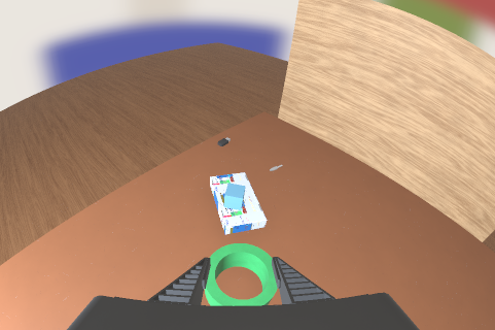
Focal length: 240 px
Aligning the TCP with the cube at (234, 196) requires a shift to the left.
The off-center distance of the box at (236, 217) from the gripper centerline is 0.7 cm left.
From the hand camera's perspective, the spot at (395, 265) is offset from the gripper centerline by 14.5 cm down.
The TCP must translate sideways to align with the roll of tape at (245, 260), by 0.8 cm right.
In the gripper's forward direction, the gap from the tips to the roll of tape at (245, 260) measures 18.3 cm.
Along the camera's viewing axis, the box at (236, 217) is 43.3 cm out.
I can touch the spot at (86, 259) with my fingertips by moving 26.7 cm left, 10.7 cm down and 16.5 cm forward.
